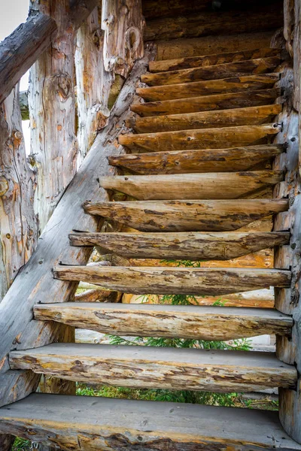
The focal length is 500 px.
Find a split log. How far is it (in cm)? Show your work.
Position in the image: (159, 367)
Opposite edges: (10, 358), (294, 374)
Size in the image = √((294 − 10)² + (374 − 358)²) = 284 px
Actual size ≈ 103.0 cm
Distance = focal length × actual size / size in the image = 500 × 103.0 / 284 = 181.3 cm
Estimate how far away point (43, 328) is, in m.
2.045
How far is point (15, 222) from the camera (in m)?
2.132
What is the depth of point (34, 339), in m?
2.009
